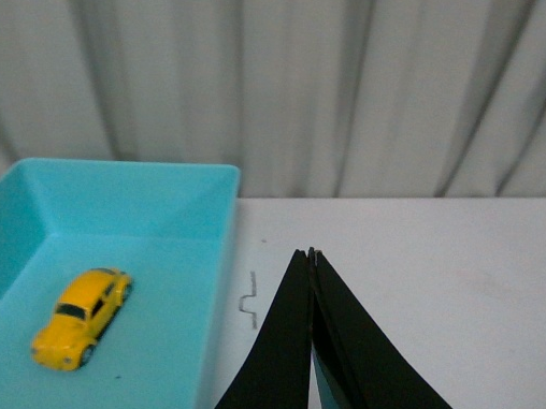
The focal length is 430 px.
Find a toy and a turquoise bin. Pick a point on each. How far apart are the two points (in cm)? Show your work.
Toy: at (92, 298), depth ~ 37.9 cm
Turquoise bin: at (57, 220), depth ~ 49.7 cm
Gap in the image plane ~ 10.3 cm
Depth gap = 49.7 - 37.9 = 11.8 cm
Total distance = sqrt(gap in the image plane**2 + depth gap**2) = sqrt(10.3**2 + 11.8**2) = 15.7 cm
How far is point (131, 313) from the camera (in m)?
0.417
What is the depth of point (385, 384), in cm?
6.2
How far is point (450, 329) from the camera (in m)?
0.416
